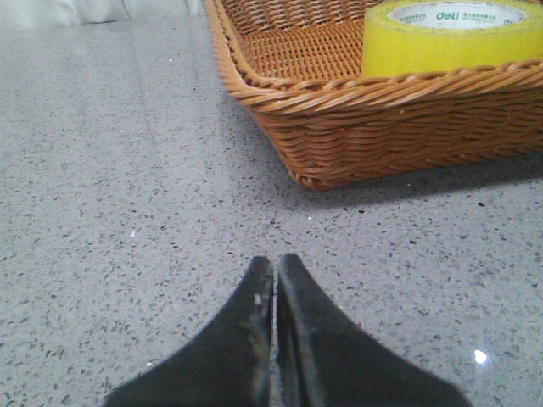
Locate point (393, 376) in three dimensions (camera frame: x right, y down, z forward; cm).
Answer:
(1.6, 2.6, 5.7)

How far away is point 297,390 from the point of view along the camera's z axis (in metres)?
0.058

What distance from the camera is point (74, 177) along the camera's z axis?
254mm

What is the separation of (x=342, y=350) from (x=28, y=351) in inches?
5.52

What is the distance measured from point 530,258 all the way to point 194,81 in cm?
29.0

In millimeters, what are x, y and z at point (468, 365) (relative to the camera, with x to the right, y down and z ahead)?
(66, 60, 142)

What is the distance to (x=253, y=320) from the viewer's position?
7.7 centimetres

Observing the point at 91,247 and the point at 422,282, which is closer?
the point at 422,282

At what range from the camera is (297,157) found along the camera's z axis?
0.653 feet

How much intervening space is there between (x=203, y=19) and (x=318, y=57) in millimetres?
259

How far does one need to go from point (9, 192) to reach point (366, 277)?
0.206 meters

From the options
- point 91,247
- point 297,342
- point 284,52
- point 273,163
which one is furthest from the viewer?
point 284,52

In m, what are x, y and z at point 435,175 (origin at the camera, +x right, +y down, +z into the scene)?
(0.090, -0.006, 0.232)

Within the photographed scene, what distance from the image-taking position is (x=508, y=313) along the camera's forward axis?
0.518ft

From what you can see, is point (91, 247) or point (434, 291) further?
point (91, 247)

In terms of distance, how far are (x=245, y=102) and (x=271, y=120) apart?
0.047 ft

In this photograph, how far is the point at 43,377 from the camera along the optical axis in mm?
147

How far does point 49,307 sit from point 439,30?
0.233m

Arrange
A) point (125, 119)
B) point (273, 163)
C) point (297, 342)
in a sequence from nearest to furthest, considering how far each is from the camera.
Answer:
point (297, 342) < point (273, 163) < point (125, 119)

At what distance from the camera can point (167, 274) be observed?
18.4 centimetres

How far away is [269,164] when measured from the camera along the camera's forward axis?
0.827ft

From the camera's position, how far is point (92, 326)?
0.164 meters
